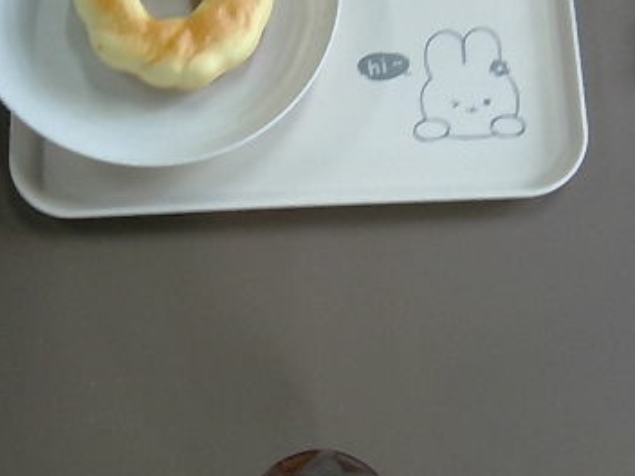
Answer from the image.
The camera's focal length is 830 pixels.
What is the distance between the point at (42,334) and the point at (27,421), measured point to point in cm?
4.5 centimeters
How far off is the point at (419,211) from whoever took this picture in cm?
44.7 centimeters
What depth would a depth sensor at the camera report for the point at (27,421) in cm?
42.6 centimeters
